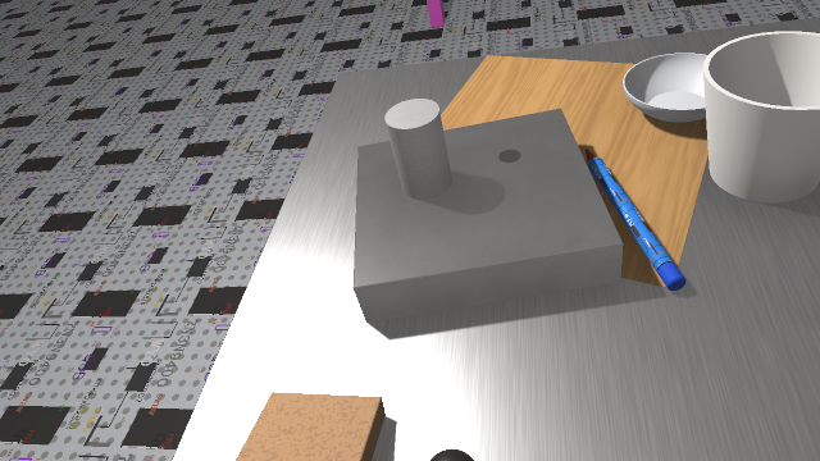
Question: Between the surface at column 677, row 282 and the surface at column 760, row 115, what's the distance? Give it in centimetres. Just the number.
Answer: 10.2

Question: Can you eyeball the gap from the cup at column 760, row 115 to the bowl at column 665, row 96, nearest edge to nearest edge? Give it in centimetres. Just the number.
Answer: 1.5

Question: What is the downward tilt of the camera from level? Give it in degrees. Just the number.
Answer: 41

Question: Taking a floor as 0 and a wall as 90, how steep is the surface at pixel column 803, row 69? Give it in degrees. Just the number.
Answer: 79

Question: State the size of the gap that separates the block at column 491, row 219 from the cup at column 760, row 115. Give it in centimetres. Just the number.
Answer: 7.7

